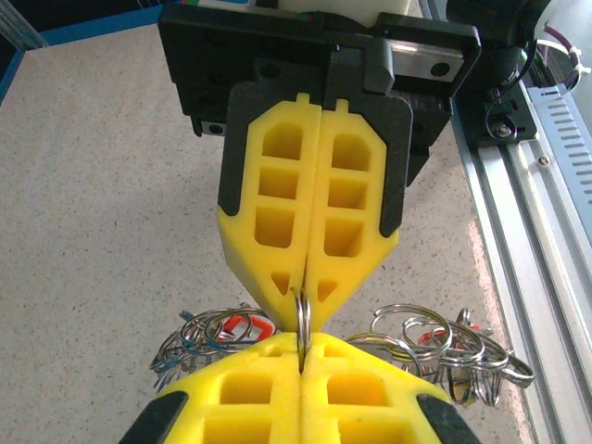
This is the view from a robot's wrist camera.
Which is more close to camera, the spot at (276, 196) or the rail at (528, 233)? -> The spot at (276, 196)
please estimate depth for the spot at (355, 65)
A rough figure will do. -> 10 centimetres
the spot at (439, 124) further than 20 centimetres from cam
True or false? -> False
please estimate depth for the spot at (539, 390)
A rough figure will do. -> 29 centimetres
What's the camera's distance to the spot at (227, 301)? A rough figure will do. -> 38 centimetres
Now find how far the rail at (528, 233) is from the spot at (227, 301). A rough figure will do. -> 31 centimetres
